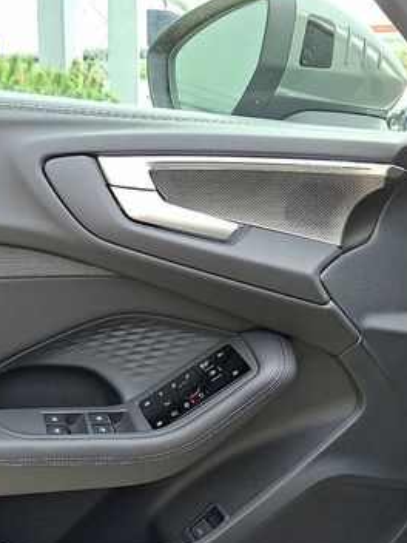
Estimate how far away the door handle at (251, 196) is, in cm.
75.0
